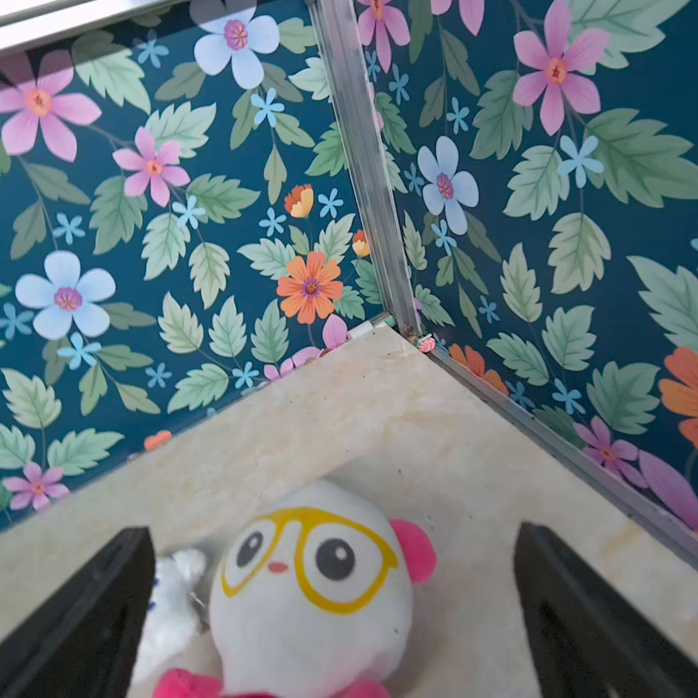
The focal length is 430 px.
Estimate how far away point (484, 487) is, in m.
0.32
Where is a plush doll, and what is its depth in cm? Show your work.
Location: (321, 569)
Edge pixels: (215, 576), (396, 666)
Size in pixels = √((396 - 215)² + (666 - 576)²) = 202 px
Physical size ≈ 10.9 cm
Distance = focal length × physical size / size in pixels = 430 × 10.9 / 202 = 23.2 cm
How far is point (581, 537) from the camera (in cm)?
27.4
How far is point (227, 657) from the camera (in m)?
0.22
